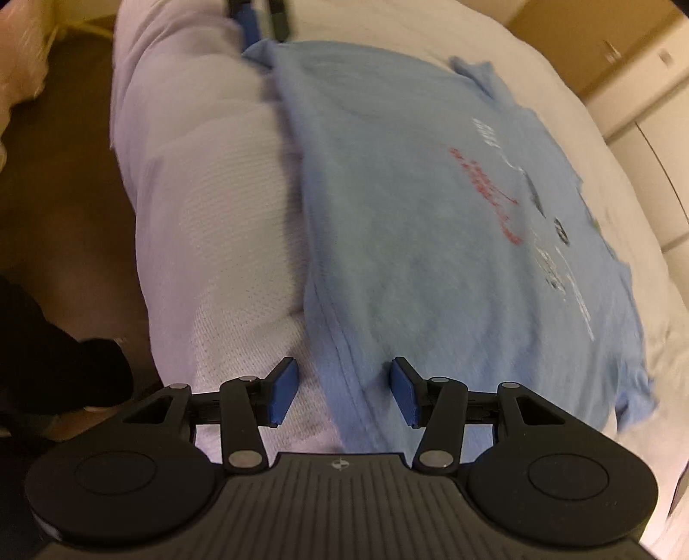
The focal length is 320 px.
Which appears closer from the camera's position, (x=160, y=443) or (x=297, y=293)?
(x=160, y=443)

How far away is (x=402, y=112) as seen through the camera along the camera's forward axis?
22.4cm

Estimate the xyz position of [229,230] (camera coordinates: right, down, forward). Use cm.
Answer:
(-4.7, -2.4, 12.7)

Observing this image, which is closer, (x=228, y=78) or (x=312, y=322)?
(x=312, y=322)

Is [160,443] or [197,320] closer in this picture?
[160,443]

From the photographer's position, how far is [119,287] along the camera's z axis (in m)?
0.676

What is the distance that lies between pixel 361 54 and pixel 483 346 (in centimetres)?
27.6

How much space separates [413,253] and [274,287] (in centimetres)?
7.8

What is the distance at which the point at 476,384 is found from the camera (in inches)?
5.88

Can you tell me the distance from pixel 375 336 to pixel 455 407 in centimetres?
6.0

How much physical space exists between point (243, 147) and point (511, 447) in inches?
6.24

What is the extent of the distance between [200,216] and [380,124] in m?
0.149

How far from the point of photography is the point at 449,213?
0.194 meters

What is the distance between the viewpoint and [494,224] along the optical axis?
214 millimetres

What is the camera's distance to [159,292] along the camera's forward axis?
5.08 inches

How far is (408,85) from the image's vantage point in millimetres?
248

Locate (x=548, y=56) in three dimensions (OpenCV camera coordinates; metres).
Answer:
(1.490, -1.647, 1.430)

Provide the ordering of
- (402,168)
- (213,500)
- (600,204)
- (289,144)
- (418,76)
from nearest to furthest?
(213,500), (289,144), (402,168), (418,76), (600,204)

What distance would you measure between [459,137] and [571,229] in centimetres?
22.3

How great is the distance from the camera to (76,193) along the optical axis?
2.233ft

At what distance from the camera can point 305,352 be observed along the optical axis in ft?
0.414

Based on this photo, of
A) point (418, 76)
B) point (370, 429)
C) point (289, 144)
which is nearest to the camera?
point (370, 429)

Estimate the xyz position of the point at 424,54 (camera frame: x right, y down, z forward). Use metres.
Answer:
(0.119, -0.329, 0.349)
